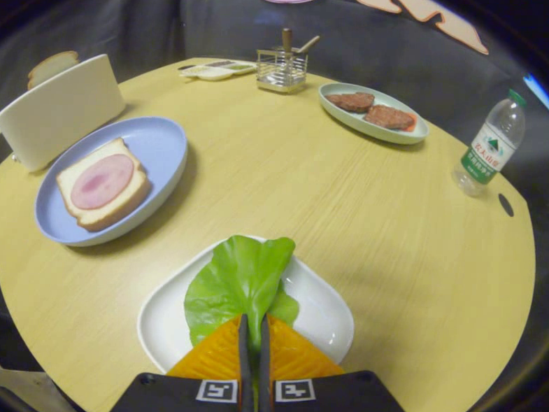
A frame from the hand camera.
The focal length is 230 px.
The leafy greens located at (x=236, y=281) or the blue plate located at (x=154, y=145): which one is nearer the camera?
That's the leafy greens.
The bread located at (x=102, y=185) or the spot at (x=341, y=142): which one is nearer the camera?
That's the bread located at (x=102, y=185).
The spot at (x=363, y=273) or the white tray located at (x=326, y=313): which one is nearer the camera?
That's the white tray located at (x=326, y=313).
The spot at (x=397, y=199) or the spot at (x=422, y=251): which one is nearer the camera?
That's the spot at (x=422, y=251).
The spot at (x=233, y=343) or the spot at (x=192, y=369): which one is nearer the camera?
That's the spot at (x=192, y=369).
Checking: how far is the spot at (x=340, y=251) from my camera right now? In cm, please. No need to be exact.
Roughly 20 centimeters from the viewpoint.
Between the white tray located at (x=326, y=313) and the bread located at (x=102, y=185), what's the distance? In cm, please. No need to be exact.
Close to 25 centimeters.
